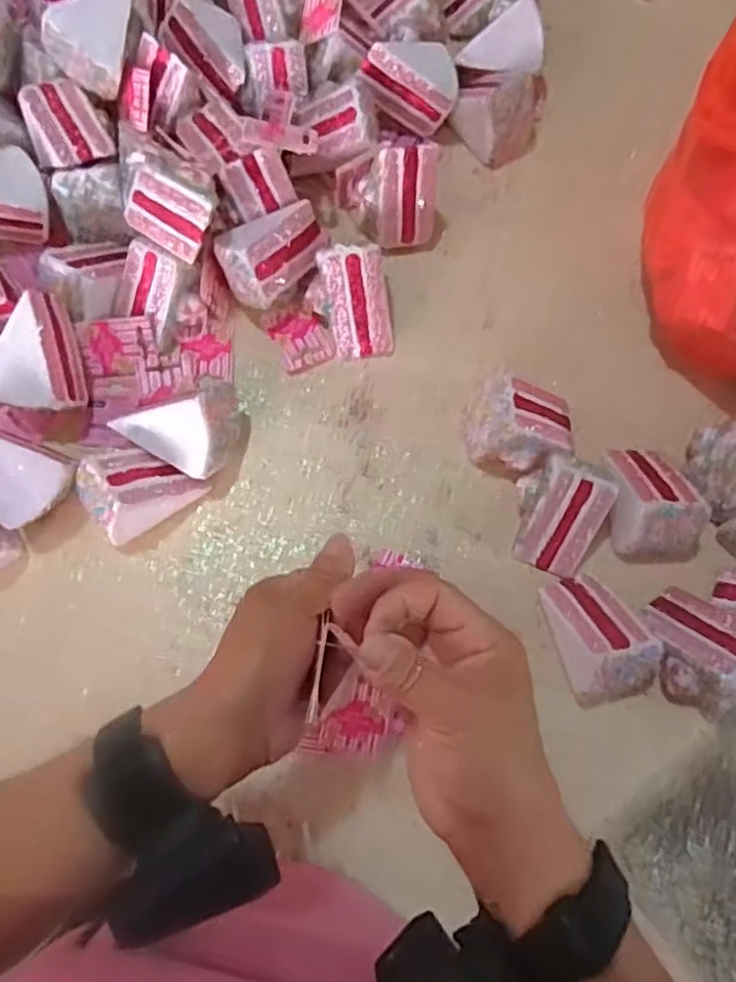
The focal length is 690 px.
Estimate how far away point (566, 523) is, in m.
0.49
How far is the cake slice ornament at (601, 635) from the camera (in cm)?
49.9
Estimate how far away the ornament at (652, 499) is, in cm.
52.9
